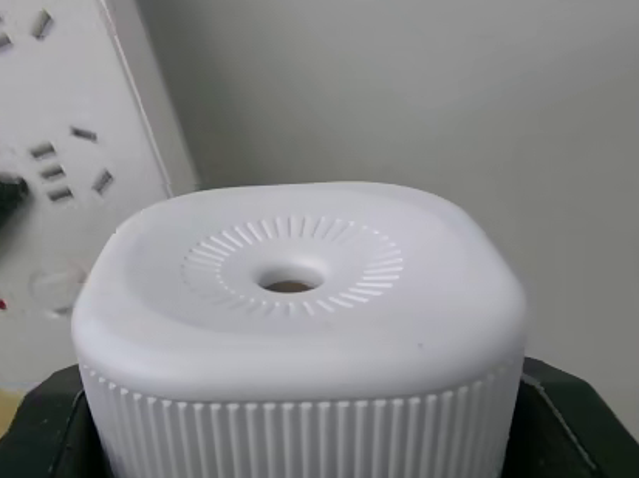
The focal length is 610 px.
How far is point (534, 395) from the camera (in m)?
0.076
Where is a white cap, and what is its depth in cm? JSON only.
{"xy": [299, 350], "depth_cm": 6.2}
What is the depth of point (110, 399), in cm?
6.8
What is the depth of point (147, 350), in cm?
6.4
